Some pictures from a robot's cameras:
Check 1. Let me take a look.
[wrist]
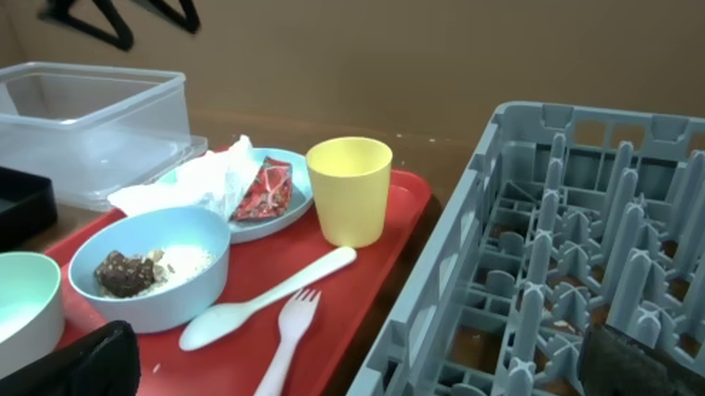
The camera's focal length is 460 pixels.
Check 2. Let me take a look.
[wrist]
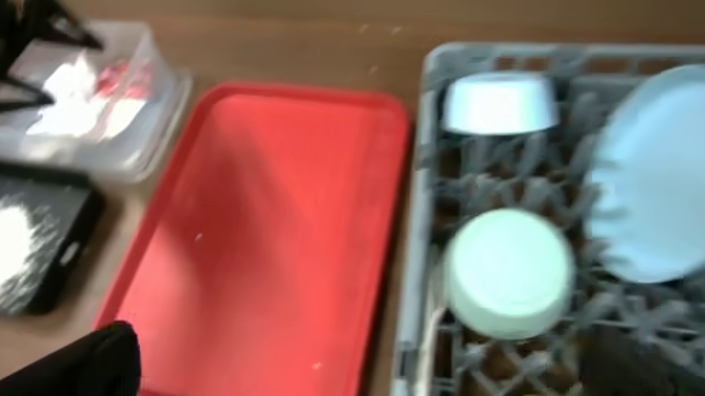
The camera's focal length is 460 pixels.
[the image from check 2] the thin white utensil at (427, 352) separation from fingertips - 34 cm
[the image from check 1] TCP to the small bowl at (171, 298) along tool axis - 18 cm
